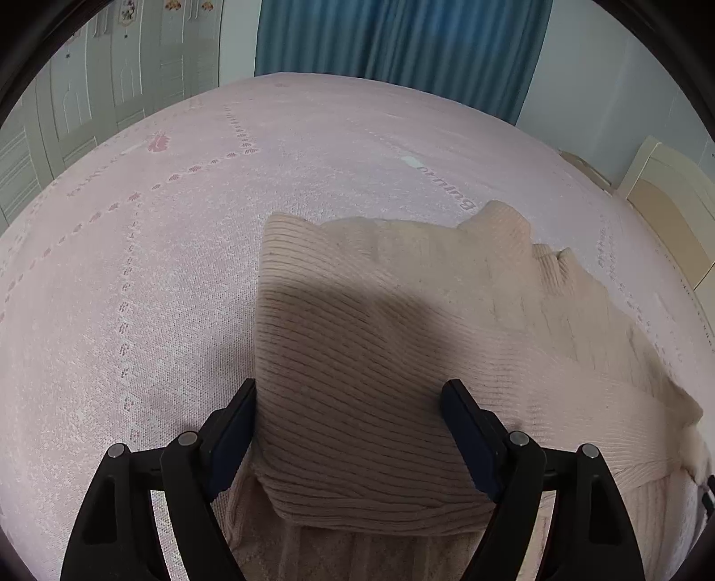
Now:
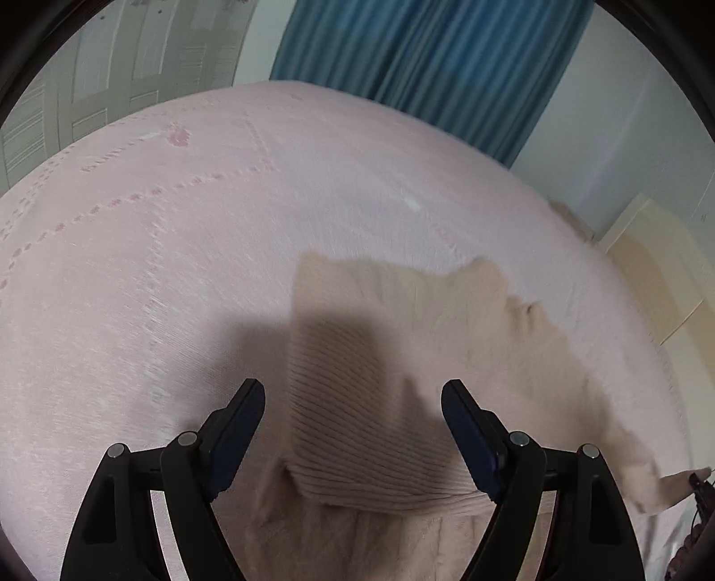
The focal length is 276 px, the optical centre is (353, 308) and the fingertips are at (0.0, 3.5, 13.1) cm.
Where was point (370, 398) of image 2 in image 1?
[361, 383]
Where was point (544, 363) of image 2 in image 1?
[586, 316]
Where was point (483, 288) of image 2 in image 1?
[503, 235]
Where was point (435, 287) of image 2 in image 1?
[445, 239]
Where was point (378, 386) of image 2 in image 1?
[373, 366]
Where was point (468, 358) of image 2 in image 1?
[495, 319]
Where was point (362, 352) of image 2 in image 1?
[348, 325]
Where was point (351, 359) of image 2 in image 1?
[332, 335]
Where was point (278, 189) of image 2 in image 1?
[258, 168]
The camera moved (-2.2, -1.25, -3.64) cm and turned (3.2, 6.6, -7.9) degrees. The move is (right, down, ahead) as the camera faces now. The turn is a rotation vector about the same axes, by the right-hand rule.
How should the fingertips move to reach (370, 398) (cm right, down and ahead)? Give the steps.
Same point in image 1: (361, 383)
Lens distortion: small
Without the rotation = (361, 383) rotated by (-3.2, -6.6, 7.9) degrees = (317, 398)
Disparity in x = 317 - 370 = -53 px
Pixels from centre = 317 - 353 = -36 px
Depth = (focal length * move right - pixels from centre * move ahead) / disparity = (276 * (-2.2) - (-36) * (-3.64)) / (-53) = (-607.2 - 131.04) / (-53) = -738.24 / (-53) = 13.9 cm
Right of the camera ~ 0.9 cm
Down from the camera ~ 4.7 cm
From the fingertips = (right, down, depth) - fingertips = (0.9, 4.7, 13.9) - (0.0, 3.5, 13.1) = (0.9, 1.2, 0.8) cm
Between the fingers? maybe
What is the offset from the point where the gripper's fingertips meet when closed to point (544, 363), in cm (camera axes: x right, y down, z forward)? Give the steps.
Same point in image 1: (586, 316)
Lens distortion: too large to triangulate
Depth ~ 22.6 cm
Right of the camera ~ 19.3 cm
Down from the camera ~ 5.5 cm
From the fingertips = (right, down, depth) - fingertips = (19.3, 5.5, 22.6) - (0.0, 3.5, 13.1) = (19.3, 2.0, 9.5) cm
Between the fingers? no
